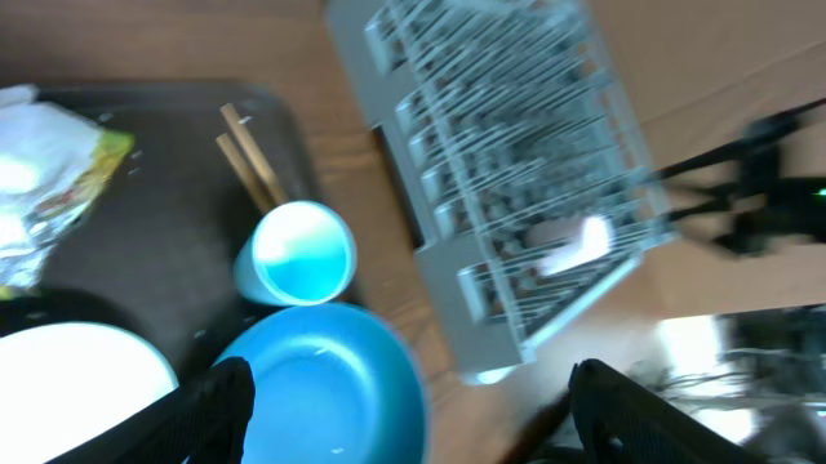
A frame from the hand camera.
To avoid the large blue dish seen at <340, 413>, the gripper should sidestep right.
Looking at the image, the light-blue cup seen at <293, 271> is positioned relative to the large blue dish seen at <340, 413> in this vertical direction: up.
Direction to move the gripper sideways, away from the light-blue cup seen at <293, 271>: right.
